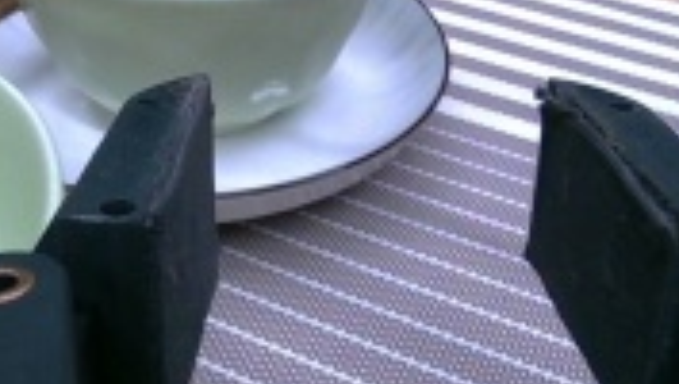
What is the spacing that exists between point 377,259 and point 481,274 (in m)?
0.031

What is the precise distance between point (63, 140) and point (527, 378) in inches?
6.26

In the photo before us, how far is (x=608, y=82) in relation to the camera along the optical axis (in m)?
0.339

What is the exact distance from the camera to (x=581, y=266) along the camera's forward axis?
0.094 m

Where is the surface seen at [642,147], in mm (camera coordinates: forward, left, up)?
(86, -31, 5)

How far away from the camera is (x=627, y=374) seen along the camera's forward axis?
8.4 cm

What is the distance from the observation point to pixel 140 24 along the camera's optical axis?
0.708 feet

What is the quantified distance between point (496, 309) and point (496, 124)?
0.300ft

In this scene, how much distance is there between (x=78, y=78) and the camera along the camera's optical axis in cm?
25.1

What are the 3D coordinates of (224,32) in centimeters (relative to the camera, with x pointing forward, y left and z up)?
(21.9, 3.1, 4.3)

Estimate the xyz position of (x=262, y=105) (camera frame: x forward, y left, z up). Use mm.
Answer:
(251, 24, 27)

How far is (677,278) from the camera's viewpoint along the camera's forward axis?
7.5 centimetres

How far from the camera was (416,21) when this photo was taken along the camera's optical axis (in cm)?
30.2

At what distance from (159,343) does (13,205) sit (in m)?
0.089

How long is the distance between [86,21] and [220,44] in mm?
37

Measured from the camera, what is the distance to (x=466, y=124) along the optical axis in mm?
308

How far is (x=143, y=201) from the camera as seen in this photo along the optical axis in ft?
0.244
